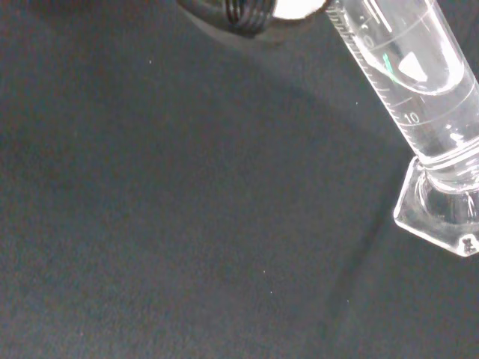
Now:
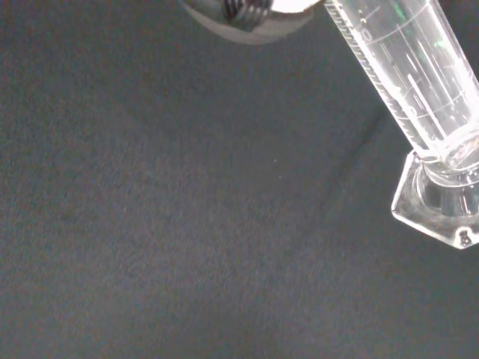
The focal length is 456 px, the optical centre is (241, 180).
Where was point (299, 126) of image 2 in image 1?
[289, 231]
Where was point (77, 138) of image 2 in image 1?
[33, 246]
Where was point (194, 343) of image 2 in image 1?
out of view
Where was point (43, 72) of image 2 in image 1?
[4, 173]
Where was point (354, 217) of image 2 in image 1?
[369, 347]
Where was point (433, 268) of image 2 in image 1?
out of view
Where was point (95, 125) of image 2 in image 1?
[55, 231]
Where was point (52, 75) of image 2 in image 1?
[13, 177]
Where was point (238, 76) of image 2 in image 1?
[216, 177]
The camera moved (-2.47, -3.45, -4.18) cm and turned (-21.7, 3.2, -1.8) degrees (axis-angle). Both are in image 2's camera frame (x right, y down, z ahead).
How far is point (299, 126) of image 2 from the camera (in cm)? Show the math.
Match in image 1: (289, 231)
Lens distortion: small
Corrected for the turn = (289, 231) rotated by (21.7, -3.2, 1.8) degrees = (265, 56)
Disparity in y = 56 − 126 = -70 px
Pixels from centre = 56 − 180 = -124 px
Depth = (focal length × move down − pixels from centre × move ahead) / disparity = (456 × (-3.45) − (-124) × (-4.18)) / (-70) = (-1573.2 − 518.32) / (-70) = -2091.52 / (-70) = 29.9 cm
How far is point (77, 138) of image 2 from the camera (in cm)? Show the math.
Match in image 1: (33, 246)
Lens distortion: small
Corrected for the turn = (33, 246) rotated by (21.7, -3.2, 1.8) degrees = (-3, 63)
Disparity in x = -3 − 77 = -80 px
Pixels from centre = -3 − 241 = -244 px
Depth = (focal length × move right − pixels from centre × move ahead) / disparity = (456 × (-2.47) − (-244) × (-4.18)) / (-80) = (-1126.32 − 1019.92) / (-80) = -2146.24 / (-80) = 26.8 cm
